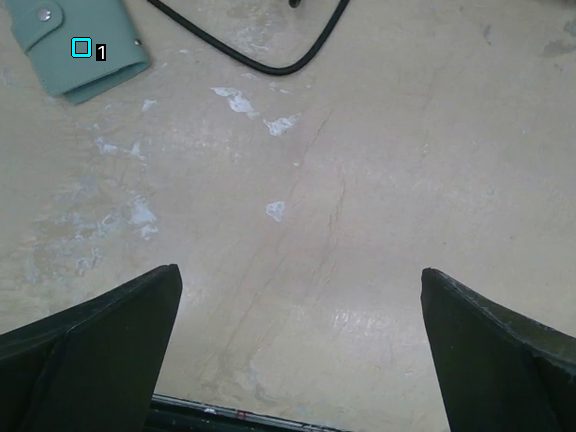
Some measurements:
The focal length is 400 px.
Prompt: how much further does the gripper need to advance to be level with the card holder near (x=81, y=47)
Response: approximately 211mm

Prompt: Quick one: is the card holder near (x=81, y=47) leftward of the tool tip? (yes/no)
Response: yes

